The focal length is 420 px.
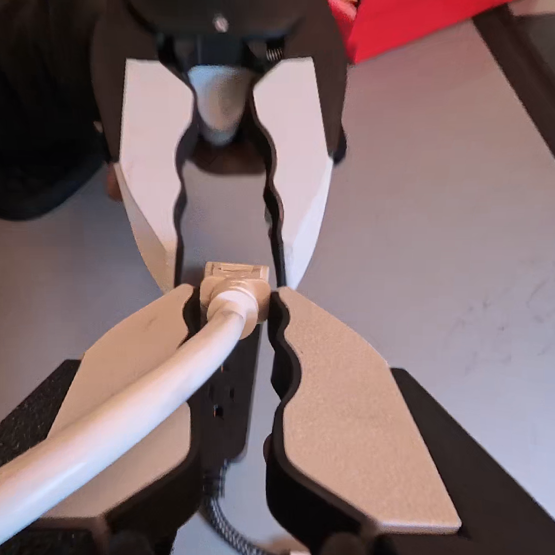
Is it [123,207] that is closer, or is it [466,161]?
[123,207]

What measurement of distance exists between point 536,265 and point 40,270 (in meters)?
0.387

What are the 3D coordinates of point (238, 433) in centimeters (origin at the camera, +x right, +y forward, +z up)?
(-2.4, 23.5, -9.4)

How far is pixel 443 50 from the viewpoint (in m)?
0.487

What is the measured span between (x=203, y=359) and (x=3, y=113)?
339mm

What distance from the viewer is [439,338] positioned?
0.302m

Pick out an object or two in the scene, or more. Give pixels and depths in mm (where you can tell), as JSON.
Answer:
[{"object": "white cord", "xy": [65, 456]}, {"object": "white plug", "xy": [234, 284], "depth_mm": 124}, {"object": "braided cord", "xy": [238, 542]}]

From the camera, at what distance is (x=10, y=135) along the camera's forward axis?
33.2cm

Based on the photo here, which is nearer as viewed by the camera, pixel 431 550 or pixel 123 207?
pixel 431 550

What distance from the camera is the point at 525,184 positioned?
15.12 inches

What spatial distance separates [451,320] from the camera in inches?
12.19

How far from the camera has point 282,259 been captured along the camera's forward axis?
16.4 cm

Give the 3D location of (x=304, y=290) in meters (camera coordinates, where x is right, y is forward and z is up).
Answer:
(0.018, 0.319, -0.013)

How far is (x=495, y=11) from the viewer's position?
528 millimetres

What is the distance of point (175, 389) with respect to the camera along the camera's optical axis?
0.242ft

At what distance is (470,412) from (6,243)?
14.76 inches

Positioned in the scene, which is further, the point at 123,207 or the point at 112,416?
the point at 123,207

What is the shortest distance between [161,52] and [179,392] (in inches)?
6.07
